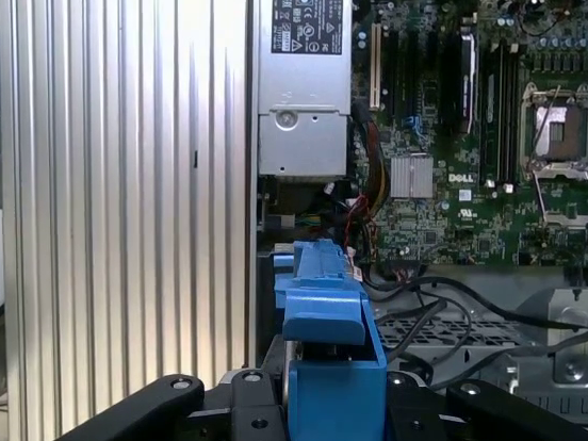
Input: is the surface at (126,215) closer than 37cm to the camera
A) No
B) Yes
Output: A
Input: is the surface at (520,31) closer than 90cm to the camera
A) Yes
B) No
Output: A
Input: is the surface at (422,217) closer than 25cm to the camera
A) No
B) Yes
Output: A
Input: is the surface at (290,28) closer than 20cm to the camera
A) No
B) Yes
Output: A
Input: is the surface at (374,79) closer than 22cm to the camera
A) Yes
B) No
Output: B
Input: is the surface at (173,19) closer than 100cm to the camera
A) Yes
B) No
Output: A
